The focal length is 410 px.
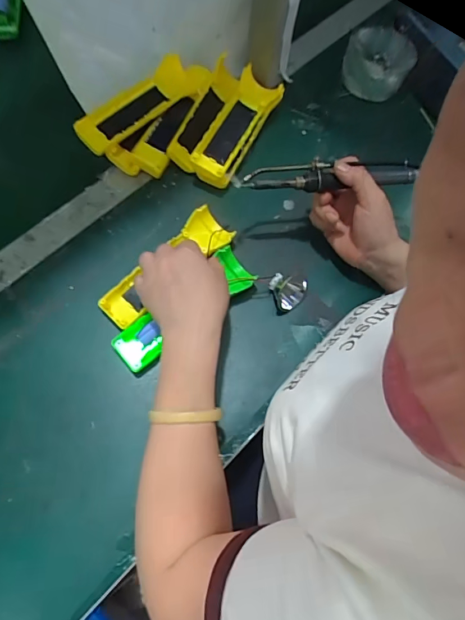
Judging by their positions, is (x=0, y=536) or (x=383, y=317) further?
(x=0, y=536)

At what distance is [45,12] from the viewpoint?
457 millimetres

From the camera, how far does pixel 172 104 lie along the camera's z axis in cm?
50.2

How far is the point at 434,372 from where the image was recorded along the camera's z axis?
93 millimetres

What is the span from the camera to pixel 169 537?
0.296m

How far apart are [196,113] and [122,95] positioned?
0.089 metres

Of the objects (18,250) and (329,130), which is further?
(329,130)

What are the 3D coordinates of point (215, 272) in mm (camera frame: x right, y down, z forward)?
(-16, -35, 374)

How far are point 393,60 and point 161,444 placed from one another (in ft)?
1.833

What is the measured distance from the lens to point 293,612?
178mm

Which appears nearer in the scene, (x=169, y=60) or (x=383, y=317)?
(x=383, y=317)

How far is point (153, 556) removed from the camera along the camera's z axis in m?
0.291

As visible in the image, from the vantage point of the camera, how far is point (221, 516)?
0.307 meters

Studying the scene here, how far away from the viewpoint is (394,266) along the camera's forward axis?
0.437m

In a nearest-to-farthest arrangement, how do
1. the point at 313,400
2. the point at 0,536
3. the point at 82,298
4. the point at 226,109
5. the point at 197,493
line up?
the point at 313,400 < the point at 197,493 < the point at 0,536 < the point at 82,298 < the point at 226,109

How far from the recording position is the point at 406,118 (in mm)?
561

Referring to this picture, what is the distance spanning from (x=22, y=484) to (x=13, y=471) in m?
0.016

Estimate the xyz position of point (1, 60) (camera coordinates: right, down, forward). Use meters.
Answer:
(-0.321, -0.347, 0.569)

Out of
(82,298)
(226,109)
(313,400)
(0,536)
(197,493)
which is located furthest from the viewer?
(226,109)

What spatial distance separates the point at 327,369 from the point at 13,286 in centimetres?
35.3

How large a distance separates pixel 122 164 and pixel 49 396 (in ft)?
0.922

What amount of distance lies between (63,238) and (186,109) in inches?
8.76

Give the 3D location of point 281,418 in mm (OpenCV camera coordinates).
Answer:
(35, 77, 291)
